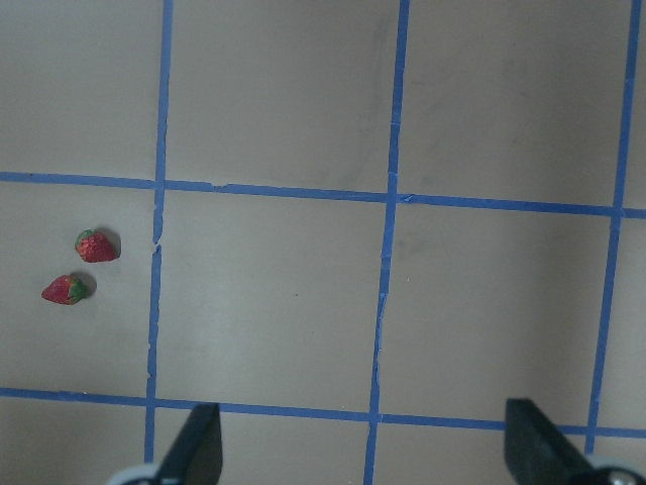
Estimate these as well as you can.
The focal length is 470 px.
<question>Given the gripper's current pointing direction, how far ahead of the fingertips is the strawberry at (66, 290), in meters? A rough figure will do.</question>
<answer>That'd be 0.31 m.</answer>
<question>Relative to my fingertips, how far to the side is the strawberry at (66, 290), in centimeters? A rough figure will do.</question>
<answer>Looks like 28 cm left.</answer>
